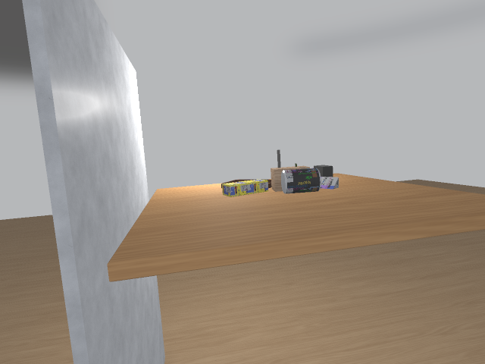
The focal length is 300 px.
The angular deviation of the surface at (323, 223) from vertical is 90°.
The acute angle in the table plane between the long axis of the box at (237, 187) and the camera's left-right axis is 29°.
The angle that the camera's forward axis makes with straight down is 83°.
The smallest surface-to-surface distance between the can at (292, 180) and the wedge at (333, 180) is 41 millimetres.
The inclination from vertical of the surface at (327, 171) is 0°.
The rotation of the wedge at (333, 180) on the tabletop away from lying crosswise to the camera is 47°.
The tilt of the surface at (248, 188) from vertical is 0°.
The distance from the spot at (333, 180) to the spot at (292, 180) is 176 millimetres.
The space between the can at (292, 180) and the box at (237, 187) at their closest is 53 millimetres.
